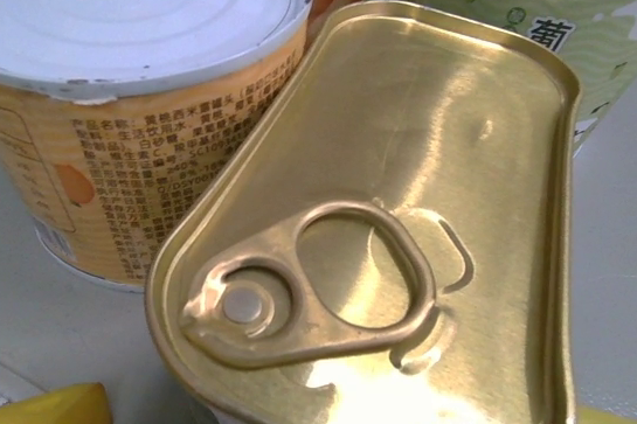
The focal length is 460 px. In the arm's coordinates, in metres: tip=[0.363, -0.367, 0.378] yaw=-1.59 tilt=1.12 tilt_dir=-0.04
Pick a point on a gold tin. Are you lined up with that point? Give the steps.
Gold tin: pixel (380, 270)
Spot straight below the gripper: (275, 401)
Gap right in the image ≈ 0.014 m
Gap up in the image ≈ 0.005 m
Image right, in the arm's axes = (cos(yaw), sin(yaw)) = (cos(-1.59), sin(-1.59)) = (-0.019, -1.000)
Image up, in the arm's axes = (-sin(yaw), cos(yaw)) = (1.000, -0.019)
Move = gap right × image right + gap up × image up = 0.014 × (-0.019, -1.000) + 0.005 × (1.000, -0.019) = (0.005, -0.014) m
Target = tip + move = (0.363, -0.367) + (0.005, -0.014) = (0.368, -0.381) m
Length of the move = √(0.005² + (-0.014)²) = 0.015 m
Lined up (within 0.02 m)? 0.015 < 0.02, so yes
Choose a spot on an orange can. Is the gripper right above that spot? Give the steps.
Orange can: pixel (111, 106)
Spot straight below the gripper: (275, 401)
Gap right in the image ≈ -0.027 m
Gap up in the image ≈ 0.028 m
Image right, in the arm's axes = (cos(yaw), sin(yaw)) = (cos(-1.59), sin(-1.59)) = (-0.019, -1.000)
Image up, in the arm's axes = (-sin(yaw), cos(yaw)) = (1.000, -0.019)
Move = gap right × image right + gap up × image up = -0.027 × (-0.019, -1.000) + 0.028 × (1.000, -0.019) = (0.029, 0.026) m
Target = tip + move = (0.363, -0.367) + (0.029, 0.026) = (0.392, -0.341) m
Length of the move = √(0.029² + 0.026²) = 0.039 m
Lined up (within 0.02 m)? 0.039 ≥ 0.02, so no
